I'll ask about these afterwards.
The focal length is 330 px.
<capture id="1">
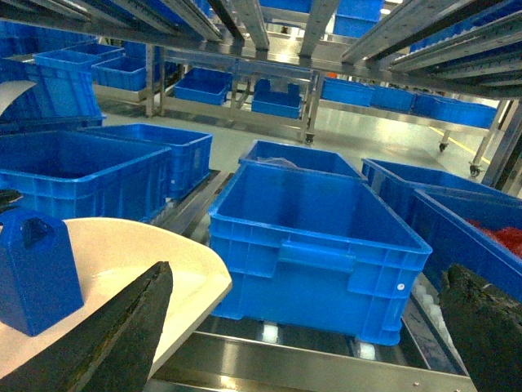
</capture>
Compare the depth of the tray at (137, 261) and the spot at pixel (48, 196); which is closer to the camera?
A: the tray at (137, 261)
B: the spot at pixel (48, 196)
A
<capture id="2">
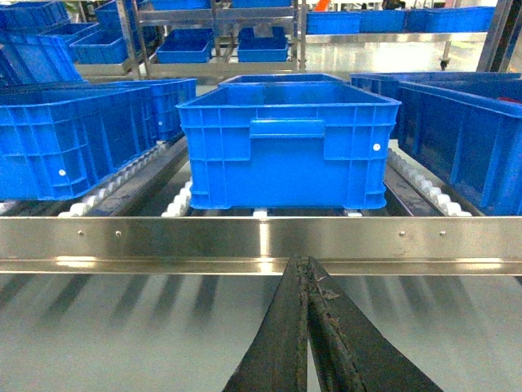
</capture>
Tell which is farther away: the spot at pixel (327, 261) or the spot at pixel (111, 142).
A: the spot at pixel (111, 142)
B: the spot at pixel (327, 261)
A
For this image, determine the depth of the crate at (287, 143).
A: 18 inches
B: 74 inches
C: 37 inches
A
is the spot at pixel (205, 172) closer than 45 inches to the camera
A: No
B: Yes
B
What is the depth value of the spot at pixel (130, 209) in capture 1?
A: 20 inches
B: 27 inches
B
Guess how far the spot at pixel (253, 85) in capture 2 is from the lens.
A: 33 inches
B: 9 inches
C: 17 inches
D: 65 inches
A
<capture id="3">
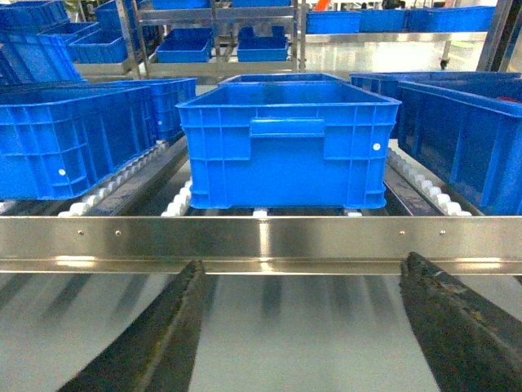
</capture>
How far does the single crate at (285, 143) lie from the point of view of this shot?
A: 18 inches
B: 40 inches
A
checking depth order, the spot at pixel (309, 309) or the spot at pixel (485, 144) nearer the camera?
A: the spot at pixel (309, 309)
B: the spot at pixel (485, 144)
B
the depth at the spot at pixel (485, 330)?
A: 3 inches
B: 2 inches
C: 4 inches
A
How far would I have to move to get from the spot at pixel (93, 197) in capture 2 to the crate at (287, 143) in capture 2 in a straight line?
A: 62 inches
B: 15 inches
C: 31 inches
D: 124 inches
B
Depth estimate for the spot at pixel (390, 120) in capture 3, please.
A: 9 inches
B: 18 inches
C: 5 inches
B
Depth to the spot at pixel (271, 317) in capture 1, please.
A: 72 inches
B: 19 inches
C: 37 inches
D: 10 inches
B
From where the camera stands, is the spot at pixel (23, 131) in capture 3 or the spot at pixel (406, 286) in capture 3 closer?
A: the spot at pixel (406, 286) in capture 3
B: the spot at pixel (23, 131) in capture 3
A
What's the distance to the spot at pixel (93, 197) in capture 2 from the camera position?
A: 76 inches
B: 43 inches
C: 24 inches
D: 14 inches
C
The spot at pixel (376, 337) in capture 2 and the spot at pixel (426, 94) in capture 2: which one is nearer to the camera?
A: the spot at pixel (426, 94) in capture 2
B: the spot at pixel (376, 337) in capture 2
B
